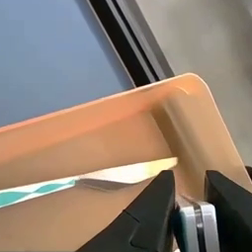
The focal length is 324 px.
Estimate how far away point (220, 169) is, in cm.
28.8
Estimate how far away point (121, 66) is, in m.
0.314
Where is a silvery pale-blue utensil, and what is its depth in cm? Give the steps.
Position in the image: (195, 236)
Edges: (177, 238), (217, 233)
Size in the image = √((217 − 177)² + (238 − 233)²) = 40 px
Actual size ≈ 1.0 cm
Depth = focal length × actual size ÷ size in the image = 324 × 1.0 ÷ 40 = 8.1 cm
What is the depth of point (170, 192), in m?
0.087
